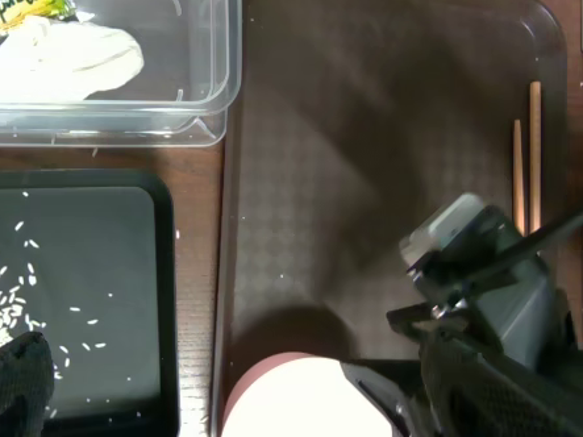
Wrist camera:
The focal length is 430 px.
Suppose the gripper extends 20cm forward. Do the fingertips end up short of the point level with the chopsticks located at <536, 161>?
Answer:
Yes
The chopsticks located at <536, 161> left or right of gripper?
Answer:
Right
